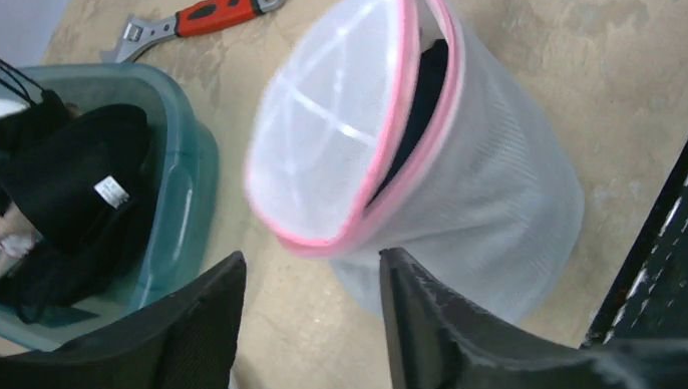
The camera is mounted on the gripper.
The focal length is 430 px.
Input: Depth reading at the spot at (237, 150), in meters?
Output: roughly 0.405 m
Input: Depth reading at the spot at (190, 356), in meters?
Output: roughly 0.092 m
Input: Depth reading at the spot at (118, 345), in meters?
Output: roughly 0.073 m
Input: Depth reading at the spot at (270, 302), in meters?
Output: roughly 0.364 m
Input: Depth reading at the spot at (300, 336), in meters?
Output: roughly 0.347 m
